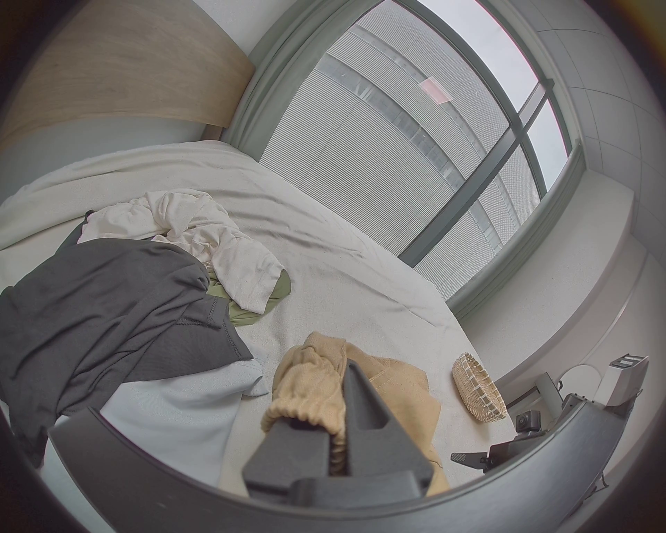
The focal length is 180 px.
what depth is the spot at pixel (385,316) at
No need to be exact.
It's roughly 0.50m from the lens.
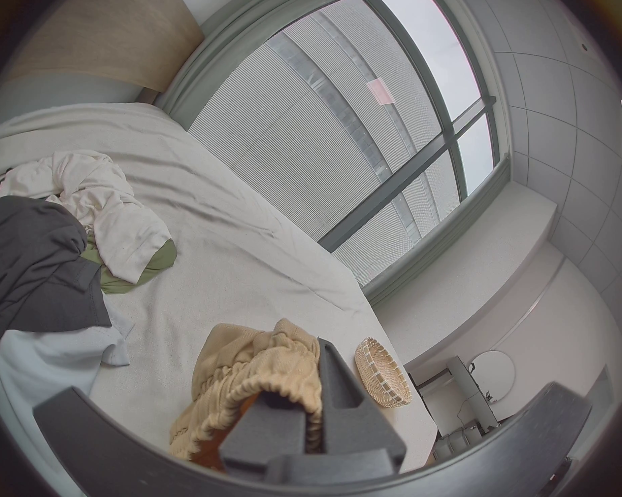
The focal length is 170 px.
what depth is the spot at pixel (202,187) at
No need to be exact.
It's roughly 0.51m from the lens.
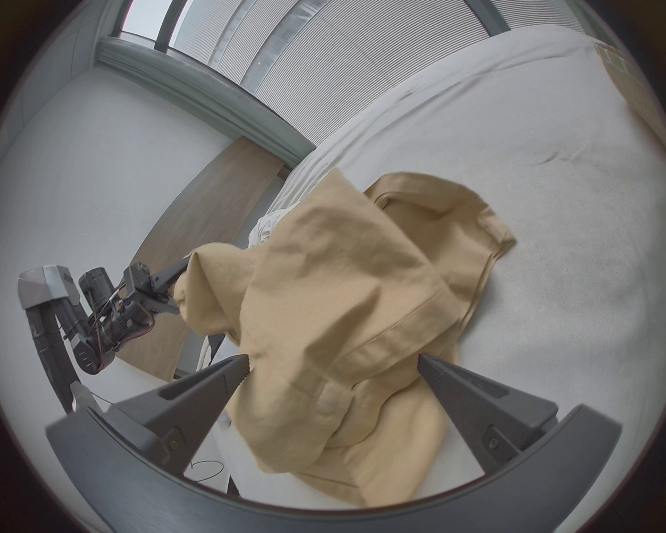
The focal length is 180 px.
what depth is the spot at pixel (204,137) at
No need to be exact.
It's roughly 0.92m from the lens.
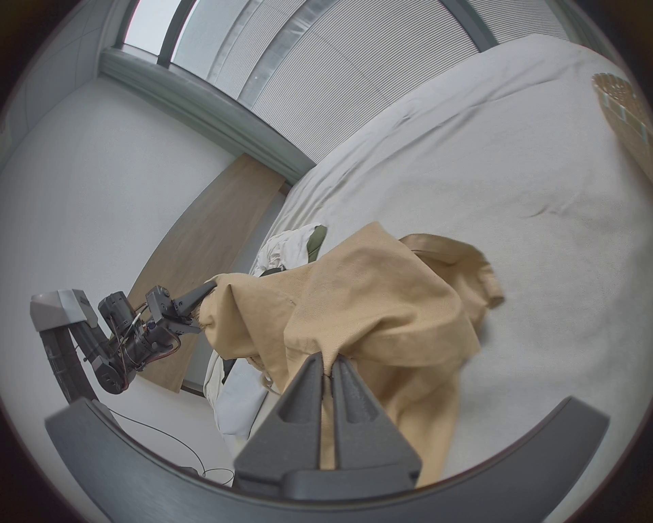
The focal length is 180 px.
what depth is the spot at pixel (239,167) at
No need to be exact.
It's roughly 1.07m from the lens.
